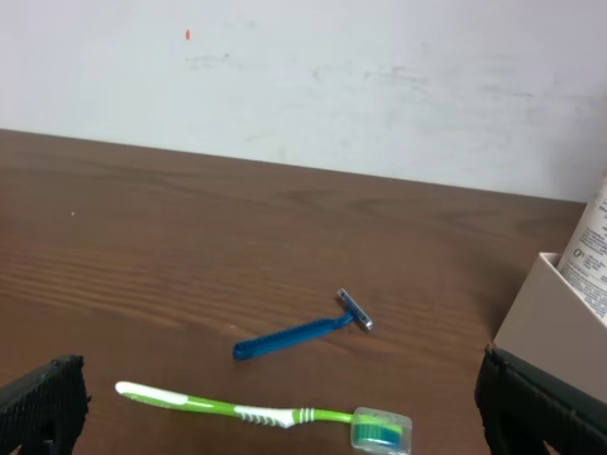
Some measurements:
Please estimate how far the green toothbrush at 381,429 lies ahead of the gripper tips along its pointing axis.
About 0.102 m along the axis.
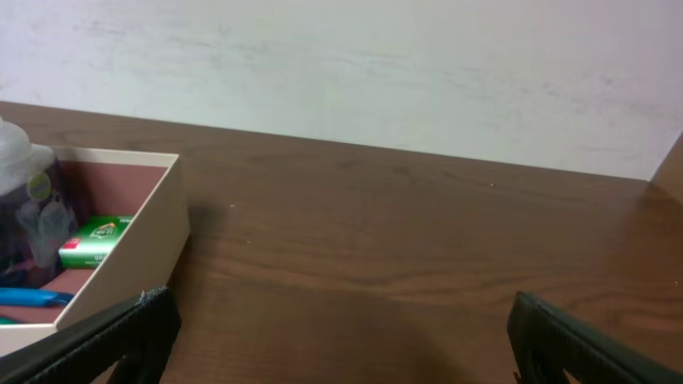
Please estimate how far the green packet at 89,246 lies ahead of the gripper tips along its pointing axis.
About 0.177 m along the axis.
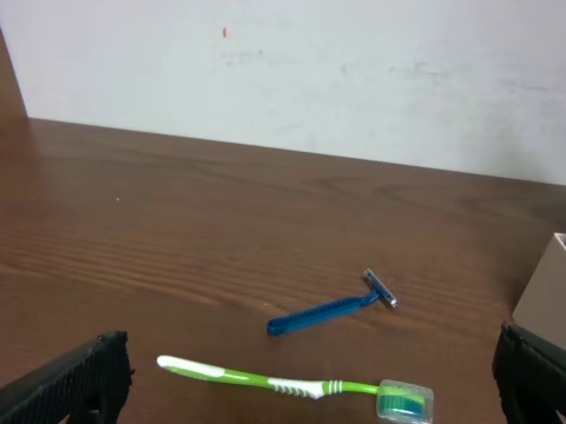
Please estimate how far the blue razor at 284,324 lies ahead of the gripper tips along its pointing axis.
About 0.165 m along the axis.
